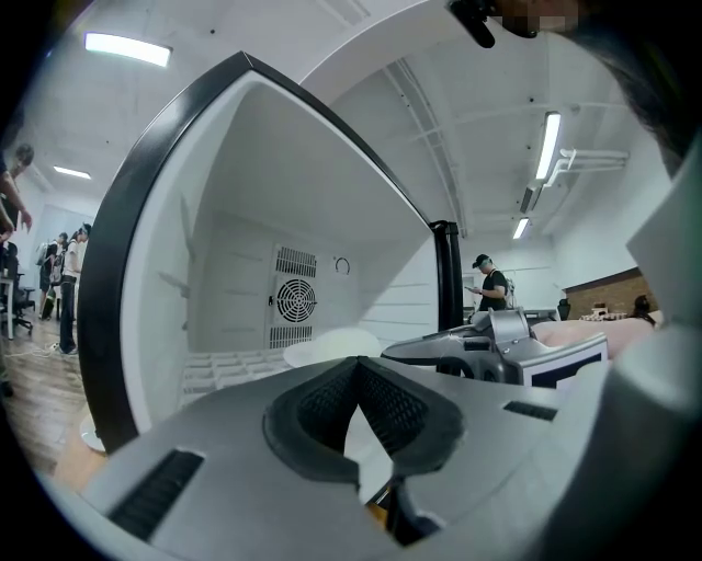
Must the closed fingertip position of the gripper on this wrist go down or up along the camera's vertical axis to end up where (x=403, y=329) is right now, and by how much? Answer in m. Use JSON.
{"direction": "down", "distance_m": 0.049}

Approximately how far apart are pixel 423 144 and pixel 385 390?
2791mm

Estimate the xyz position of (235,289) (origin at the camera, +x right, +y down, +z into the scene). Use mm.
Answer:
(-176, 16, 218)

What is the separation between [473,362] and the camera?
0.111m

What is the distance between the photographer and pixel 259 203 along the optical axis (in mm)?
198

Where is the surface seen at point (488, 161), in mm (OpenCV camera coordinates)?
(2158, -1868, 1832)

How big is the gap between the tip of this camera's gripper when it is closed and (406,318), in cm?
23.5

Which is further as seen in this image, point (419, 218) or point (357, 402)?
point (419, 218)

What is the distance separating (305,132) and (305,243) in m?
0.218

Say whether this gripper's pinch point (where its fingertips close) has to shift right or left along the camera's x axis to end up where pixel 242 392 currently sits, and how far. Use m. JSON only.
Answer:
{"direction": "left", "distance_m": 0.058}

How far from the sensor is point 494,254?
3774 mm

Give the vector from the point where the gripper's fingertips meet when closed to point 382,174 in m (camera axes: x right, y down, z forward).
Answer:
(0.027, -0.174, 0.060)

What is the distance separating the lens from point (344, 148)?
133 mm

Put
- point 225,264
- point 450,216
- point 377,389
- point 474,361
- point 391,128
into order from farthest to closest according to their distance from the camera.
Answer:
point 450,216 → point 391,128 → point 225,264 → point 474,361 → point 377,389

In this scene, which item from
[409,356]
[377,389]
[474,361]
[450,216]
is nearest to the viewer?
[377,389]

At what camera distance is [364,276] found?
40.0 centimetres

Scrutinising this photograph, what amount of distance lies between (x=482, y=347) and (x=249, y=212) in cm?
32.6

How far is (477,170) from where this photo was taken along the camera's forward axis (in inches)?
81.20

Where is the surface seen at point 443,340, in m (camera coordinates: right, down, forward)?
(0.082, 0.055, 0.132)

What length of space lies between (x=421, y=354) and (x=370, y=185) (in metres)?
0.194

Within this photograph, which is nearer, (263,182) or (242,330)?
(263,182)

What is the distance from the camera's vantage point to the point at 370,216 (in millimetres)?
250

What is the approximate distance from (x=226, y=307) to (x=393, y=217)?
0.290m

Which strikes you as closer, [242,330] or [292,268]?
[242,330]

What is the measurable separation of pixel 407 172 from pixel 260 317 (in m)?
3.003

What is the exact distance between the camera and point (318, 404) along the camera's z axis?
0.068m

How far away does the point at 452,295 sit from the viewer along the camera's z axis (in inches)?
11.26
